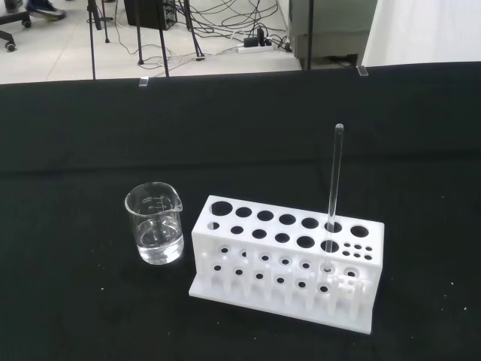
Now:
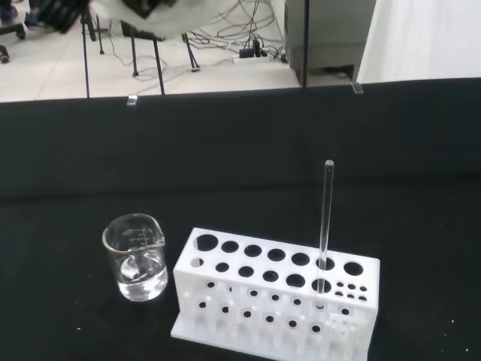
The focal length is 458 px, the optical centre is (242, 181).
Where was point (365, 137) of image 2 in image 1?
[370, 116]
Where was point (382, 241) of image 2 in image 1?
[386, 211]
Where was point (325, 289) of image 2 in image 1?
[333, 249]
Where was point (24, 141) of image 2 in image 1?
[41, 119]
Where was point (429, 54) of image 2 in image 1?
[432, 40]
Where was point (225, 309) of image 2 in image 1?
[239, 272]
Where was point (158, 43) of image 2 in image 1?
[164, 31]
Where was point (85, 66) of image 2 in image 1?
[91, 54]
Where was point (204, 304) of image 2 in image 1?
[218, 267]
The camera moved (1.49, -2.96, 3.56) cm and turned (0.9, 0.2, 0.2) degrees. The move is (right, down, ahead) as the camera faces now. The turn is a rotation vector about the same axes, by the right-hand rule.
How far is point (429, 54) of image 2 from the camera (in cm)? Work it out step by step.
Same point in image 1: (432, 40)
Lens distortion: small
Without the rotation = (432, 40) rotated by (-0.9, -0.2, -0.2) degrees = (429, 47)
Parallax in y = 47 - 54 = -7 px, too small to triangulate
Estimated depth ~ 143.2 cm
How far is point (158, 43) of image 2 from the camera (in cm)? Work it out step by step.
Same point in image 1: (164, 31)
Lens distortion: small
Without the rotation = (164, 31) rotated by (-0.9, -0.2, -0.2) degrees = (162, 39)
Parallax in x = 162 - 158 = 4 px, too small to triangulate
Estimated depth ~ 302.8 cm
